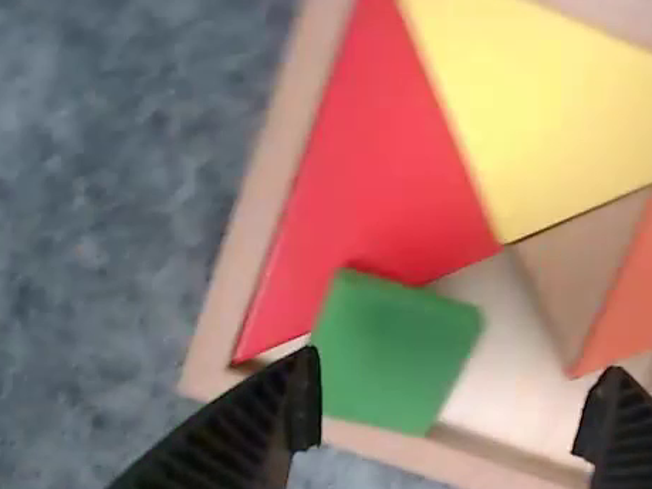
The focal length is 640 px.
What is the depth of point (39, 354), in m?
0.167
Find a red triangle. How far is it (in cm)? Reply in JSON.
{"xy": [382, 203], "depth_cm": 15.3}
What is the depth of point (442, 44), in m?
0.142
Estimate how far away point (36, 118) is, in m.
0.151
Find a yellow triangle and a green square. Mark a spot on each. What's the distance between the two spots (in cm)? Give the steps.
Yellow triangle: at (570, 118), depth ≈ 14.5 cm
Green square: at (392, 341), depth ≈ 15.4 cm
Offset in the image plane ≈ 6.4 cm
Depth offset = 15.4 - 14.5 = 0.9 cm
Straight-line distance = sqrt(offset in the image plane^2 + depth offset^2) = sqrt(6.4^2 + 0.9^2) = 6.5 cm
